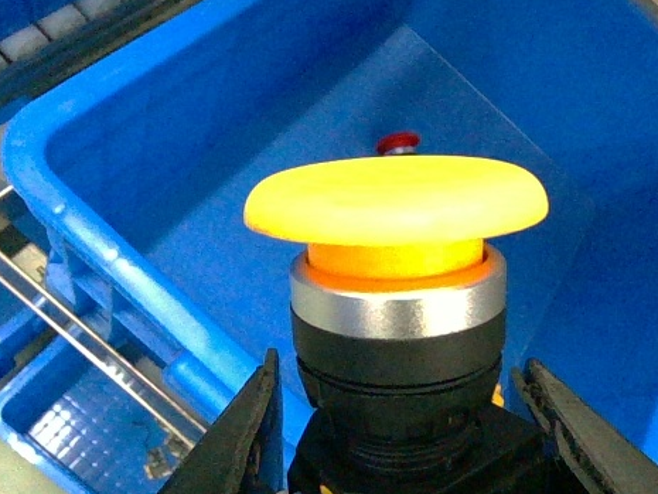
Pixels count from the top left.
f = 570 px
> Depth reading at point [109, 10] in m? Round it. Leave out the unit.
0.51
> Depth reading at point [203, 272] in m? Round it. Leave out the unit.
0.40
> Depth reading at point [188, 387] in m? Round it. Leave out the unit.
0.22
